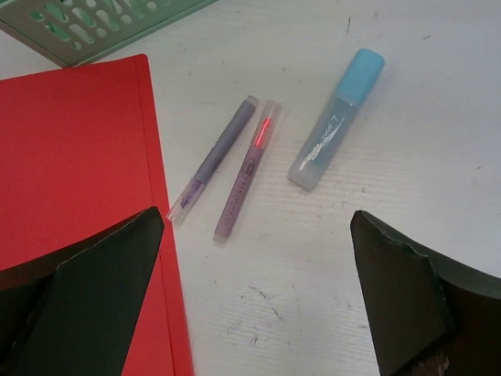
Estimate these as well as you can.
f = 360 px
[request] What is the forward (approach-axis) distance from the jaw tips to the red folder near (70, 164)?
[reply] About 0.119 meters, forward only.
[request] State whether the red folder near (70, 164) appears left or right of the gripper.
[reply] Left, judging by the image.
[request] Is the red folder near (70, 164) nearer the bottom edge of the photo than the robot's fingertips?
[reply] No.
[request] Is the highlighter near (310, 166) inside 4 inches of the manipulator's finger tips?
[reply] no
